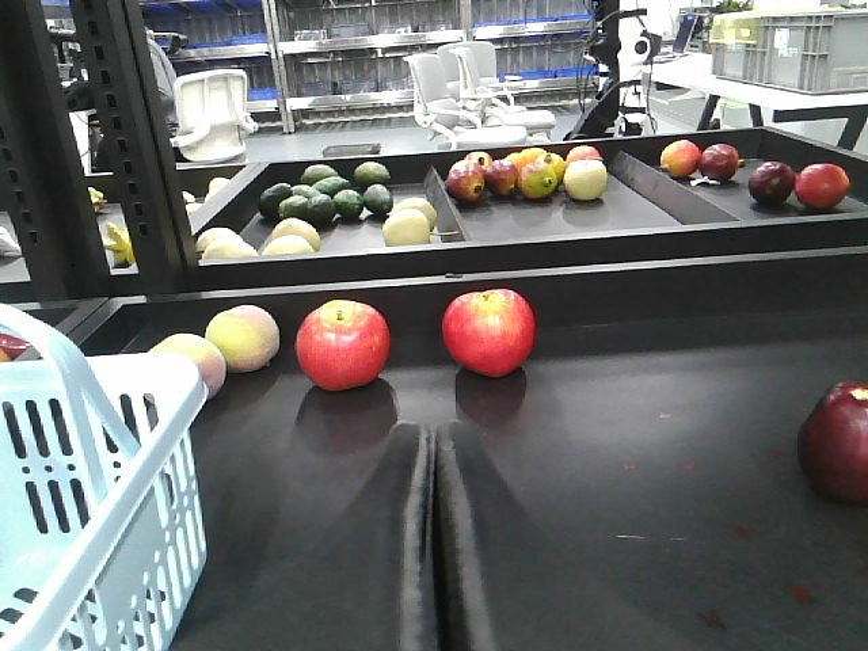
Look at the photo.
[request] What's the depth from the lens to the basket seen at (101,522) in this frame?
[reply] around 30.8 cm
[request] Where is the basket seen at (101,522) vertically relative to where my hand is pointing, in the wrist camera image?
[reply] down 13.2 cm
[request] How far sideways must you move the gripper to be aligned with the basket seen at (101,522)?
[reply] left 14.9 cm
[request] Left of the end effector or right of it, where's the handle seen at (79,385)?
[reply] left
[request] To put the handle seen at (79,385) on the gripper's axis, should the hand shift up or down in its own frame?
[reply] down
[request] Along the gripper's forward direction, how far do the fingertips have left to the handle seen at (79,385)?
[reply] around 17.5 cm
